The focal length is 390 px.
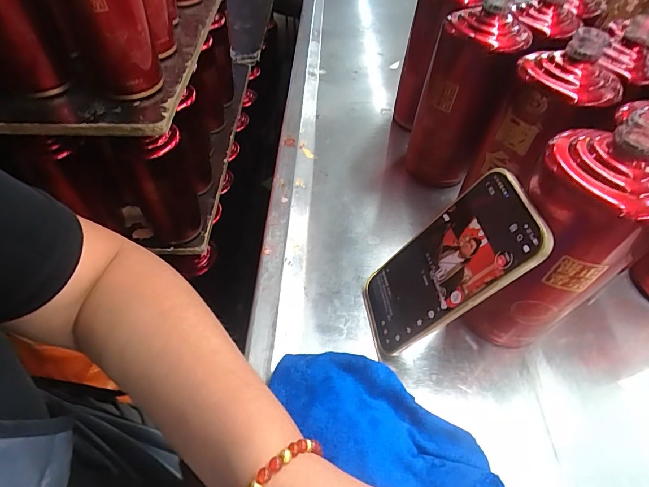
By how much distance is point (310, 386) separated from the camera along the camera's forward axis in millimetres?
282

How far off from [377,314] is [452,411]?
0.095 m

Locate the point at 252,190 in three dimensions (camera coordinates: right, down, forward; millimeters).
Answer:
(-154, -114, 834)

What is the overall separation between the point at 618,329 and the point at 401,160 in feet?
0.936

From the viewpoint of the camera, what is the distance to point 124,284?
270 mm

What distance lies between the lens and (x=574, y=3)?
39.4cm

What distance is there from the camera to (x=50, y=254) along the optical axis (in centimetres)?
24.6

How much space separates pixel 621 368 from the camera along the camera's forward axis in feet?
1.097

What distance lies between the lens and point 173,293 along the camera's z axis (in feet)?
0.902

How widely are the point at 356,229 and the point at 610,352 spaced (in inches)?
10.09

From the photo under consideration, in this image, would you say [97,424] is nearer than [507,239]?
No

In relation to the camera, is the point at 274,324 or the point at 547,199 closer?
the point at 547,199

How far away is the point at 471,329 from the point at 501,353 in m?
0.032

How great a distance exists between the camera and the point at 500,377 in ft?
1.062

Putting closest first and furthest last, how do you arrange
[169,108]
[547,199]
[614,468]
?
[547,199] → [614,468] → [169,108]

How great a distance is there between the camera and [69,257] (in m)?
0.256

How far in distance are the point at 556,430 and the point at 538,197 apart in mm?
183

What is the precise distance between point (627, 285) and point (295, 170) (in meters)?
0.376

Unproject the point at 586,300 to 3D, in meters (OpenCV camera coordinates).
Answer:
(0.191, 0.042, 0.285)

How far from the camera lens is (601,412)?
0.308m

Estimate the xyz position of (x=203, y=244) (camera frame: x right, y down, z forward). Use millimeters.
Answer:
(-185, 1, 600)

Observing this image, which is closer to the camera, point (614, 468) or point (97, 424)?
point (614, 468)

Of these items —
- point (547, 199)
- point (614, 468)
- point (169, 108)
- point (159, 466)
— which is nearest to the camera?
point (547, 199)
